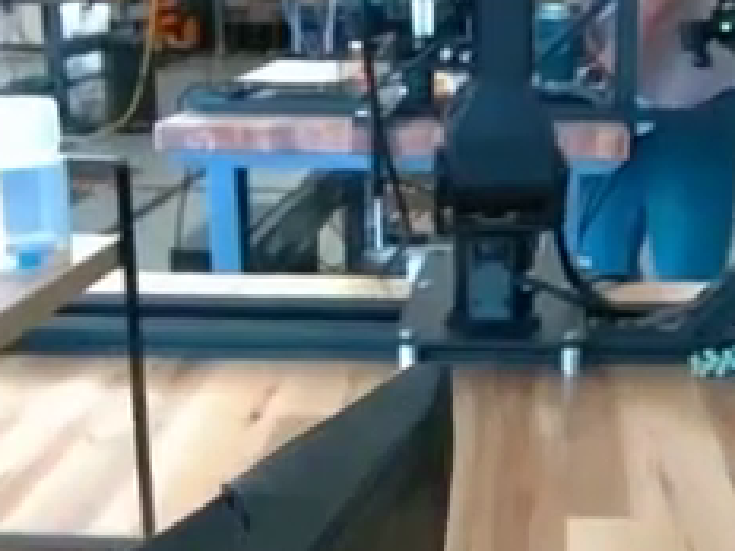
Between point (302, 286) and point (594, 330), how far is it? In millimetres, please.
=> About 258 millimeters.
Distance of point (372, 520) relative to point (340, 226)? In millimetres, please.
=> It's about 2554 millimeters.
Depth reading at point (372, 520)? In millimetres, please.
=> 78 millimeters.
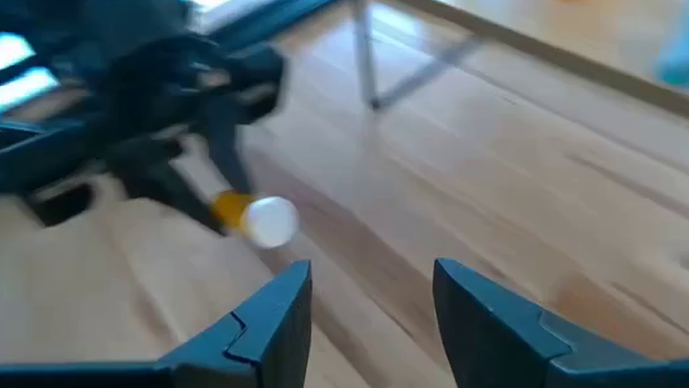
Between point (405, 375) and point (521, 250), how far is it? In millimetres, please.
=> About 135 millimeters.
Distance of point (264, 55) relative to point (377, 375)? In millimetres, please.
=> It's about 237 millimeters.
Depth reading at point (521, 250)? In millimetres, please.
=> 325 millimeters.
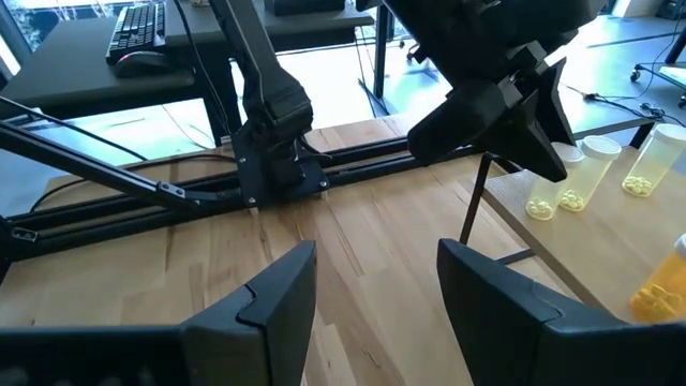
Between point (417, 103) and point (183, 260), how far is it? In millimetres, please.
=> About 2415 millimeters.
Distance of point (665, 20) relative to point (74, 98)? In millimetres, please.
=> It's about 5948 millimeters.
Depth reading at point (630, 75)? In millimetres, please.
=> 2975 millimeters.
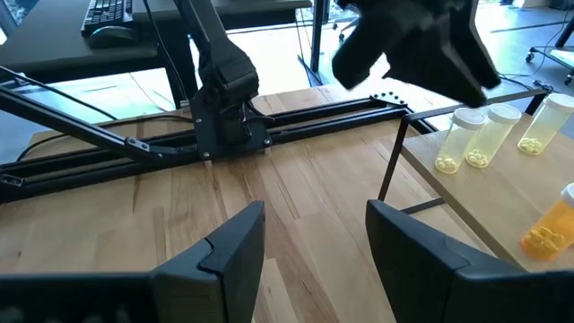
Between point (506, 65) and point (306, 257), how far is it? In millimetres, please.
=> About 3355 millimeters.
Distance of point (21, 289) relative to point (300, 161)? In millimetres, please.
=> It's about 482 millimeters.
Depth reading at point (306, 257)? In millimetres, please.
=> 376 millimeters.
